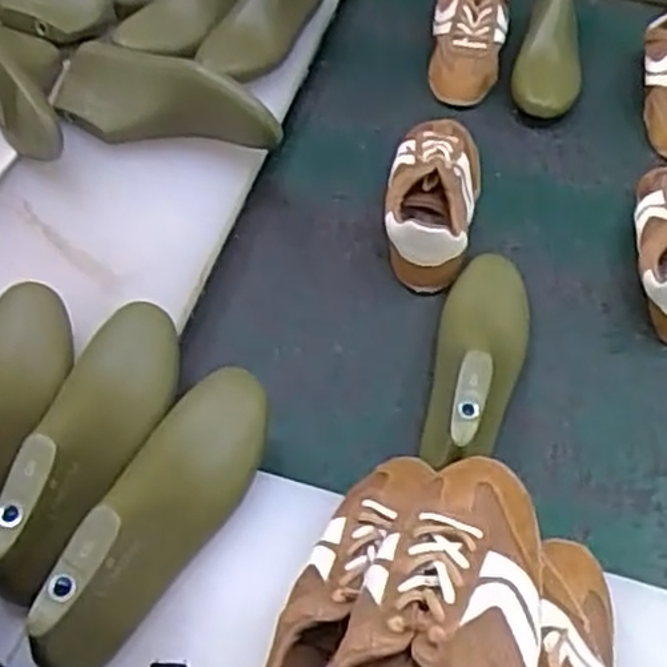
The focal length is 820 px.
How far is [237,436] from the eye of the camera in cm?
61.5

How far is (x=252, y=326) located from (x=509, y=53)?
490mm

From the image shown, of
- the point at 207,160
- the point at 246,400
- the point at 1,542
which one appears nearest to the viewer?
the point at 1,542

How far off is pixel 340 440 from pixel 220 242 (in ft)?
0.741

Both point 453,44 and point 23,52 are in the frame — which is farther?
point 453,44

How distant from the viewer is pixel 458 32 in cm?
97.9

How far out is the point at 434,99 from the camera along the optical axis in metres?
0.991

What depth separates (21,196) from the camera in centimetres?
79.2

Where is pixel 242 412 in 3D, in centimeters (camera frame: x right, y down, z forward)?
(-6.9, 6.0, 62.7)

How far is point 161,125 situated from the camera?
32.93 inches

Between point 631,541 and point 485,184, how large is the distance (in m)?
0.424

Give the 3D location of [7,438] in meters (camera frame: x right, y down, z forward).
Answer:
(-0.228, 0.074, 0.572)

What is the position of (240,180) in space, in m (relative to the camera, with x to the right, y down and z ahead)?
(-0.095, -0.155, 0.830)

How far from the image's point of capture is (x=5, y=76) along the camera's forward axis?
787 mm

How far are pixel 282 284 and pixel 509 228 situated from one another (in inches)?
9.91

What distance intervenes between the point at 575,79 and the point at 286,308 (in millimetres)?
463

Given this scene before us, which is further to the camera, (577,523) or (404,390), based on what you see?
(404,390)

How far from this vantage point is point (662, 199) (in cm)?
85.7

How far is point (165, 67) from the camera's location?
2.647ft

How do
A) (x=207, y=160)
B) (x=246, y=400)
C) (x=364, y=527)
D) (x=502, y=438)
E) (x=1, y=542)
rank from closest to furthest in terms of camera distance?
(x=1, y=542) < (x=364, y=527) < (x=246, y=400) < (x=502, y=438) < (x=207, y=160)

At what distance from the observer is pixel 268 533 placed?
62.6 cm

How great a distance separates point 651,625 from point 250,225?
1.682ft

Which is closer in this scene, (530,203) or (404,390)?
(404,390)
